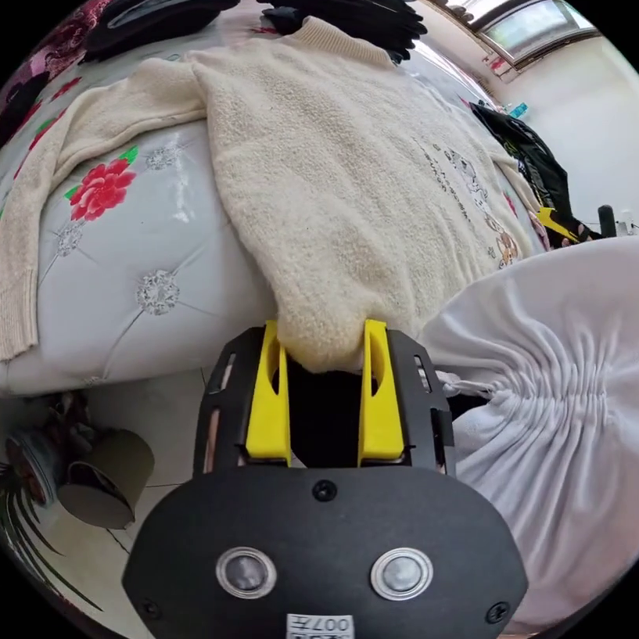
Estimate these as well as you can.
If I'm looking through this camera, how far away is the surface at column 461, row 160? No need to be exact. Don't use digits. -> three hundred twenty-two millimetres
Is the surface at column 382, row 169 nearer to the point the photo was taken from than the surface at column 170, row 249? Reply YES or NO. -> NO
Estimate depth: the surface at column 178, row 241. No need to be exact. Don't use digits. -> one hundred sixty millimetres
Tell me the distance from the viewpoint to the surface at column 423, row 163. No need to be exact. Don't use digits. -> two hundred seventy-two millimetres
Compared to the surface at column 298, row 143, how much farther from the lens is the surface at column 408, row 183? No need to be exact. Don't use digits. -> forty-nine millimetres
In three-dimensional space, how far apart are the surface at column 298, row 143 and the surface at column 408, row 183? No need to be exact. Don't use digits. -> one hundred fifty-three millimetres
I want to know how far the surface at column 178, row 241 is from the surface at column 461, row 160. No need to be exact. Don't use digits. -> five hundred twelve millimetres
